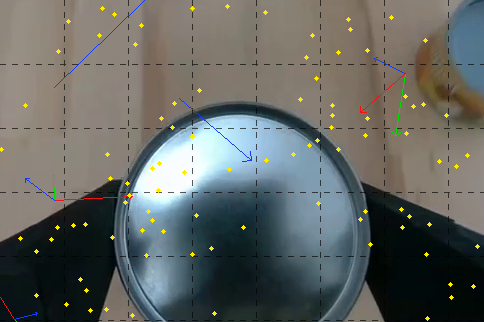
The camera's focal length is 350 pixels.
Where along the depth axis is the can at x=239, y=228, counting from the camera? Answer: 98mm
